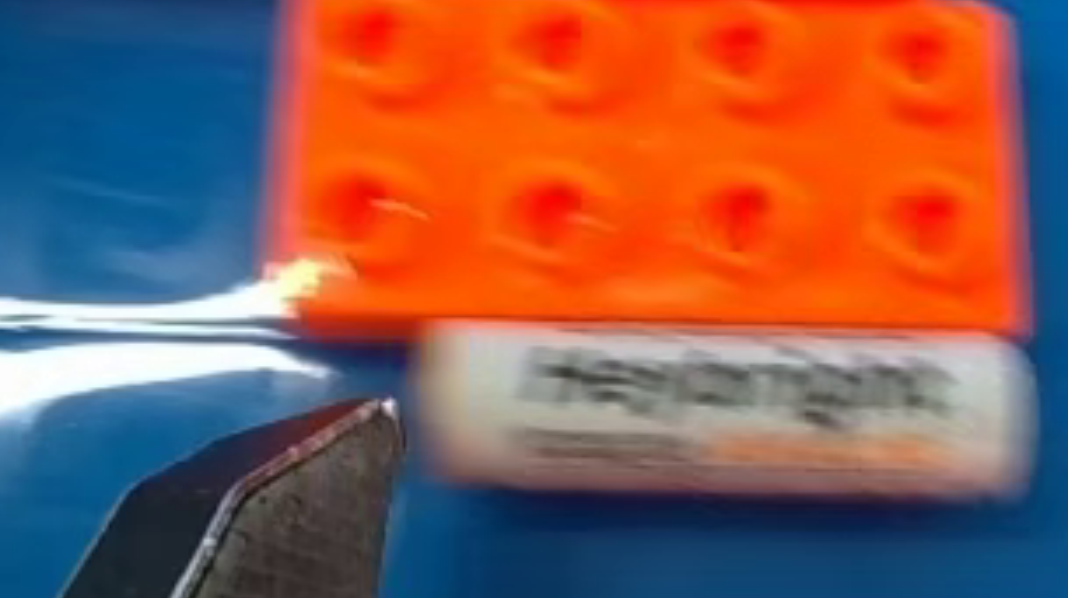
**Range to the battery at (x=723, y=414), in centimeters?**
Approximately 11.9 centimeters.

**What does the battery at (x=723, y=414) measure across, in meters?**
0.014 meters, roughly.

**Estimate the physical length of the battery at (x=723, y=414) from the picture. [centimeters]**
My estimate is 5.4 centimeters.

